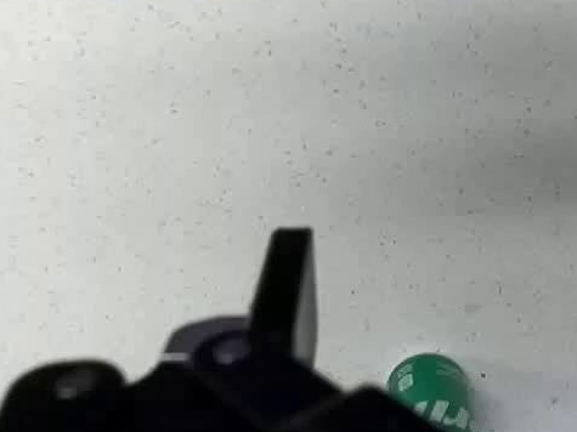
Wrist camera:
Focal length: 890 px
A string stretched from the point at (475, 347) to the point at (486, 317) would measure 1 inch.
The picture puts the can at pixel (435, 391) at a depth of 23 inches.
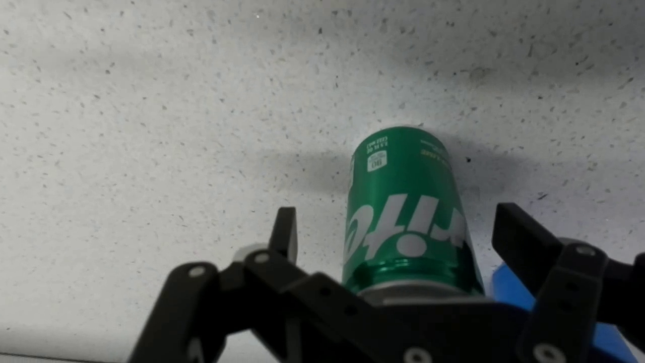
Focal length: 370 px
A string stretched from the point at (96, 149) to the point at (280, 79) would measure 5 inches.
The picture puts the can at pixel (403, 187) at a depth of 6 inches.
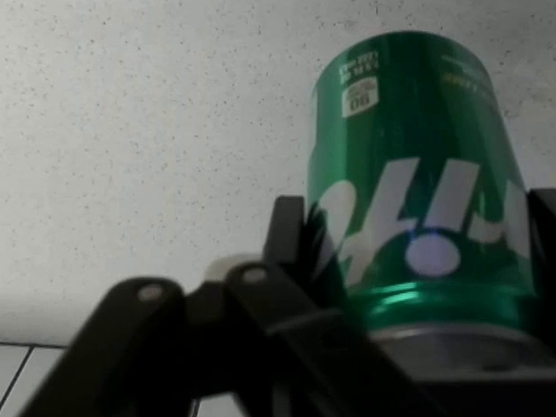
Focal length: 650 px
A string stretched from the point at (424, 46) to the point at (508, 198) would measure 2 inches.
The picture puts the point at (338, 179) at a depth of 6 inches.
